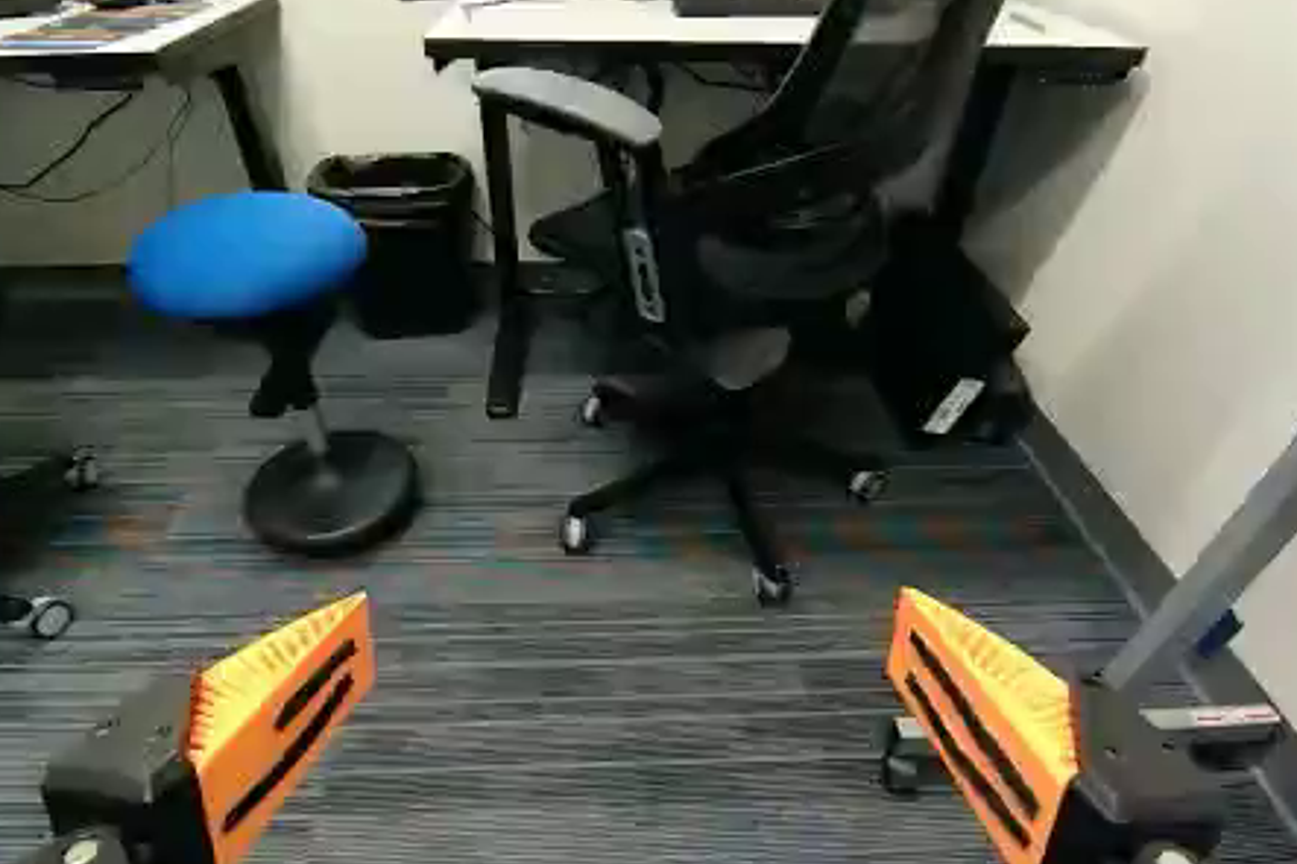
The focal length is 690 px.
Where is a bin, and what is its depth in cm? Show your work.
Position in the image: (417, 279)
Edges: (389, 153), (401, 337)
Size in pixels = sqrt((401 - 389)**2 + (337 - 153)**2) = 184 px
True size ~ 47.1 cm
Depth = focal length * true size / size in pixels = 690 * 47.1 / 184 = 176.6 cm
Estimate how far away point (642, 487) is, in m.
1.385
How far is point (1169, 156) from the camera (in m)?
1.172
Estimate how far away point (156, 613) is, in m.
1.216
